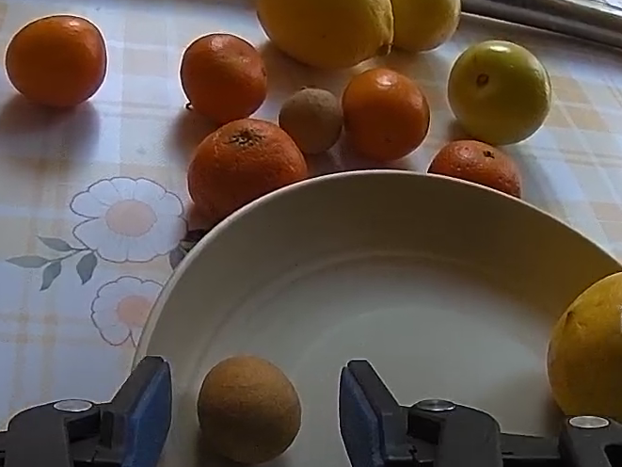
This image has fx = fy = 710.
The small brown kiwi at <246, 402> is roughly 2.5 cm across.
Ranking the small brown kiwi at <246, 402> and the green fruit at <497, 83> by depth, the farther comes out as the green fruit.
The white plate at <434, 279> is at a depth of 23.7 cm.
